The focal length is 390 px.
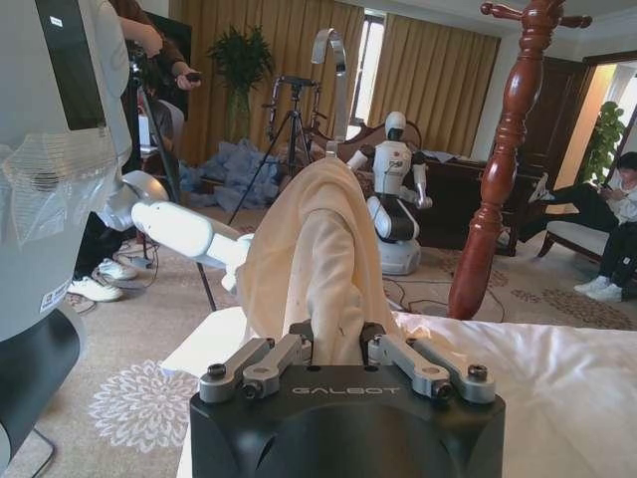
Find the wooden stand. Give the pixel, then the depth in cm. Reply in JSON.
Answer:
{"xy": [506, 158], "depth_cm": 102.6}

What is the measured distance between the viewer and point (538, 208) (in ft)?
12.941

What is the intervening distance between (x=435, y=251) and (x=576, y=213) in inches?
58.26

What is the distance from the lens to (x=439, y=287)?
280.9cm

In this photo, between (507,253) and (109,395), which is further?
(507,253)

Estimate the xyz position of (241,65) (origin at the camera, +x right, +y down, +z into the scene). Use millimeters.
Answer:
(-792, -1919, 4221)

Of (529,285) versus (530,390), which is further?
(529,285)

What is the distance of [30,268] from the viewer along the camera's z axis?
0.345 m

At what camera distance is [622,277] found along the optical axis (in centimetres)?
302.4

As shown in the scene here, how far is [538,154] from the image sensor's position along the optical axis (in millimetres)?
4801

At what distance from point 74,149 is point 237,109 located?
4.667 meters

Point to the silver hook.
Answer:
(340, 57)

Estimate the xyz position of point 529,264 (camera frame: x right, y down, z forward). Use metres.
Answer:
(2.036, 0.218, 3.669)

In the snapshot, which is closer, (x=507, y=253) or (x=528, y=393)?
(x=528, y=393)

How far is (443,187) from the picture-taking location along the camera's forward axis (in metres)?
3.400

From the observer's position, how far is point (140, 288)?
2.114 metres

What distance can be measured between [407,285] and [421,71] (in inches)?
139.49

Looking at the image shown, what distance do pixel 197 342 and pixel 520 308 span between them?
8.265 feet

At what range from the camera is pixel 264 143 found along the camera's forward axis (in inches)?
190.68
